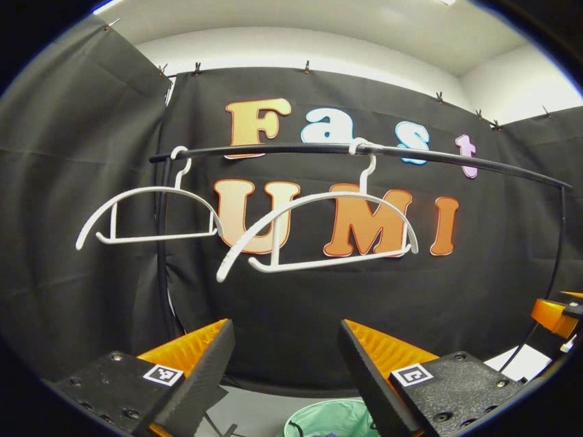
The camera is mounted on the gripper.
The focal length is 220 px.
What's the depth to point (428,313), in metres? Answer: 0.685
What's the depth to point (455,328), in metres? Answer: 0.709
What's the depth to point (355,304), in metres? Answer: 0.683
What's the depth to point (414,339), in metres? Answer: 0.688
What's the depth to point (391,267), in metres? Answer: 0.684
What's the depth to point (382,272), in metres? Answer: 0.682
